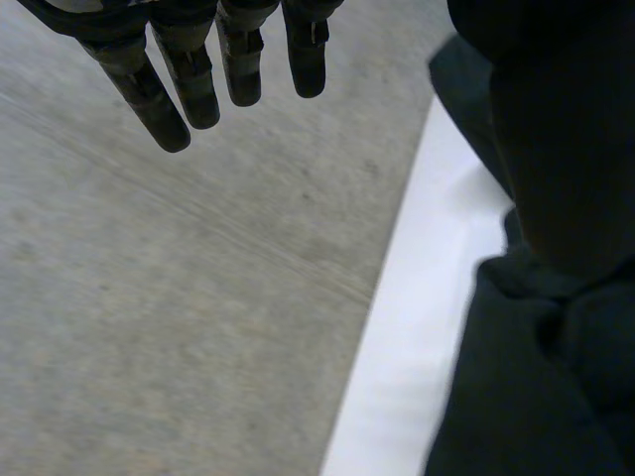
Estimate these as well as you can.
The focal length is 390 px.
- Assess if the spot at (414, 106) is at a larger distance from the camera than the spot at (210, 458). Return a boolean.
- True
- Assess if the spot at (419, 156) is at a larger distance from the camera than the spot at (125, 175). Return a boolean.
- True
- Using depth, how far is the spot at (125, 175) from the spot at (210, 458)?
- 343 millimeters.
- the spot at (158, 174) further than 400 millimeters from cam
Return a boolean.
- True
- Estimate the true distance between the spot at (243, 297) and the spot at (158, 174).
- 189 millimeters.
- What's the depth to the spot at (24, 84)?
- 453 millimeters.
